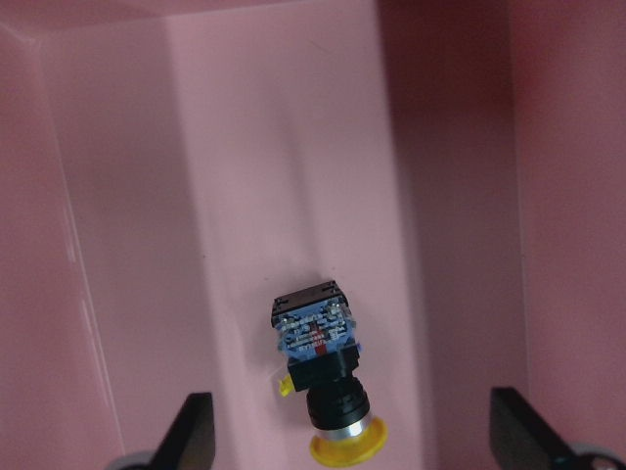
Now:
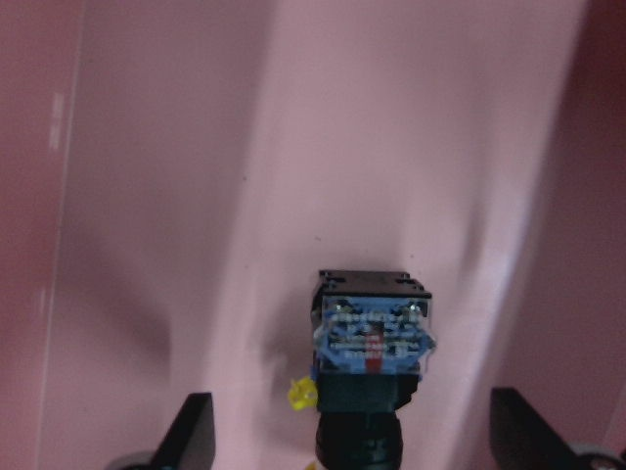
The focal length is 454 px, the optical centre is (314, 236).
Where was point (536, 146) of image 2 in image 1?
[386, 166]
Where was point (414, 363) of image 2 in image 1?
[347, 340]
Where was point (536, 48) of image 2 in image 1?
[360, 106]
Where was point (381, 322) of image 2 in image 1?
[315, 321]
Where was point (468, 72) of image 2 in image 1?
[321, 138]
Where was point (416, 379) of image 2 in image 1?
[355, 349]
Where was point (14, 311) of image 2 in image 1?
[86, 394]
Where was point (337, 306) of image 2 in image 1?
[284, 320]
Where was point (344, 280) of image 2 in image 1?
[288, 301]
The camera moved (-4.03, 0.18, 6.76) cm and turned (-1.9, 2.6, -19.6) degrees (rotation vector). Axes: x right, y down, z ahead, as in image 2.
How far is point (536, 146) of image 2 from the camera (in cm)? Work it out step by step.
Same point in image 1: (386, 166)
Lens distortion: small
Corrected for the turn = (386, 166) rotated by (1.9, -2.6, 19.6) degrees = (387, 176)
Parallax in x = 387 − 536 = -149 px
Pixels from centre = 387 − 314 = 73 px
Depth = (focal length × move right − pixels from centre × move ahead) / parallax = (454 × (-4.03) − 73 × 6.76) / (-149) = (-1829.62 − 493.48) / (-149) = -2323.1 / (-149) = 15.6 cm
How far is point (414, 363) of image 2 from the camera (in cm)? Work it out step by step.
Same point in image 1: (347, 340)
Lens distortion: small
Corrected for the turn = (347, 340) rotated by (1.9, -2.6, 19.6) degrees = (293, 326)
Parallax in x = 293 − 414 = -121 px
Pixels from centre = 293 − 314 = -21 px
Depth = (focal length × move right − pixels from centre × move ahead) / parallax = (454 × (-4.03) − (-21) × 6.76) / (-121) = (-1829.62 − (-141.96)) / (-121) = -1687.66 / (-121) = 13.9 cm
